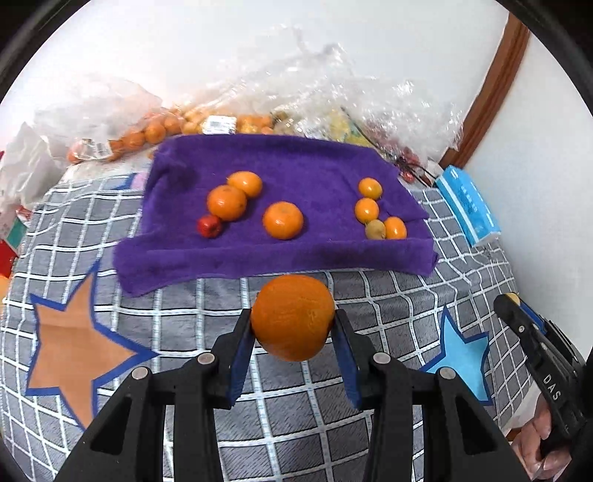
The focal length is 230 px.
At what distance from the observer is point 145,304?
174 millimetres

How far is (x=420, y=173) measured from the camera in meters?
0.394

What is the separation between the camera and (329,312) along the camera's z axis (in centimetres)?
10.8

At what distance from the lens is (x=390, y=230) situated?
0.861 feet

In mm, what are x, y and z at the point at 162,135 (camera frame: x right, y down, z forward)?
(-228, -212, 308)

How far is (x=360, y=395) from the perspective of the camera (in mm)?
64

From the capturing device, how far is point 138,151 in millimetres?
289

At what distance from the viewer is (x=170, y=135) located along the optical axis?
32.4 cm

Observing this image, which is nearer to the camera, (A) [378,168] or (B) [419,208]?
(B) [419,208]

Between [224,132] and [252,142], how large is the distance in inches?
2.42

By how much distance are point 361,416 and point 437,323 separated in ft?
0.480

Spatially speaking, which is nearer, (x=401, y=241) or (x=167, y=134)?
(x=401, y=241)

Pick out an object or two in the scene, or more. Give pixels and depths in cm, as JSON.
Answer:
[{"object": "quilt", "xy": [259, 415], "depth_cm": 14.6}, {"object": "purple towel", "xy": [282, 163], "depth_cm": 32.2}]

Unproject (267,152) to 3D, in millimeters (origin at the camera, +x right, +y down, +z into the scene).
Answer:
(-39, -159, 318)

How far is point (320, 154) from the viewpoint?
0.340m

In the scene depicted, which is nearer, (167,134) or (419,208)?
(419,208)

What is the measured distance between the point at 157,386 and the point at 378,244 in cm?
22.8

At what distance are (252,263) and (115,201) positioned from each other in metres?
0.213
